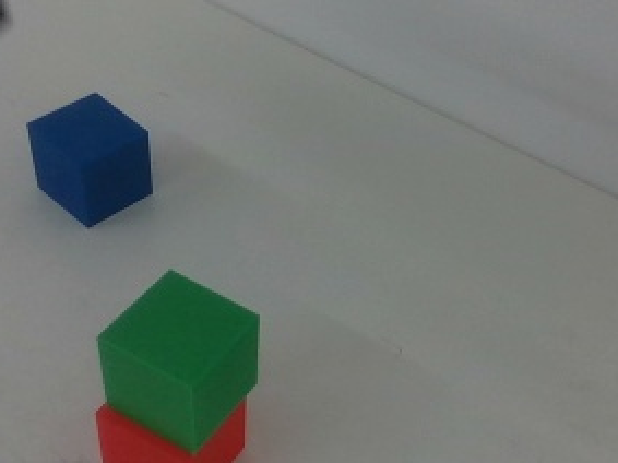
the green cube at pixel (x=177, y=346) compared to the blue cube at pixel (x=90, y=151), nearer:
green cube
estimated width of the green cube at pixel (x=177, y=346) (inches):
2.8
